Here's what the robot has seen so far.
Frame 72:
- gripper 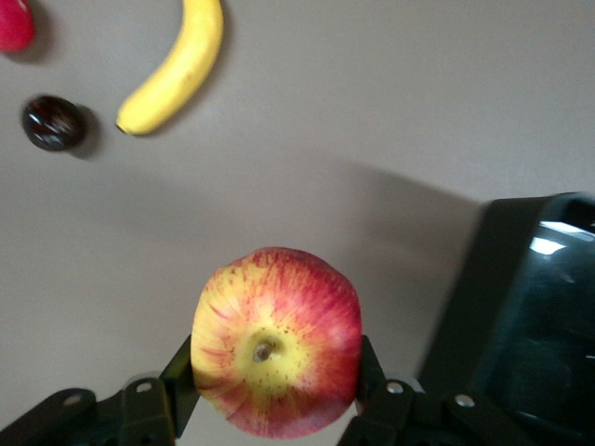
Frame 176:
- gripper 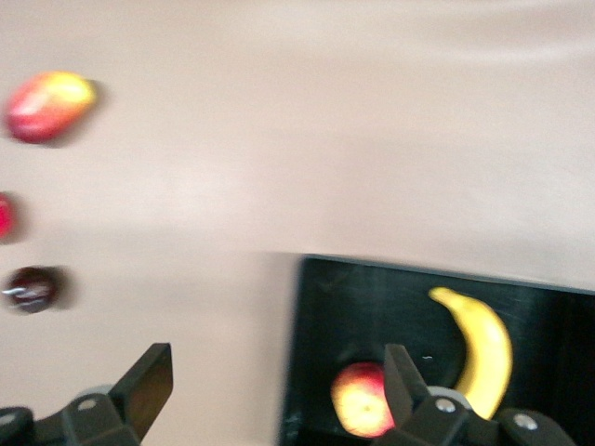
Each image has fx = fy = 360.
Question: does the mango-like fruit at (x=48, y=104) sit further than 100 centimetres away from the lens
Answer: no

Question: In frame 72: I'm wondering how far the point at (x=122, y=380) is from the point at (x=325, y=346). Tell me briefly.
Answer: Estimated: 47.5 centimetres.

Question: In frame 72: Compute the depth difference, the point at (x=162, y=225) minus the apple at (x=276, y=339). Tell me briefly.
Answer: 31.8 centimetres farther.

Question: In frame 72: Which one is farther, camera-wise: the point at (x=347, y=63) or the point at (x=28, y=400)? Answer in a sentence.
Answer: It's the point at (x=28, y=400).

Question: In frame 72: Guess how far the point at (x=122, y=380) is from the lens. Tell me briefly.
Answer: About 49.0 centimetres.

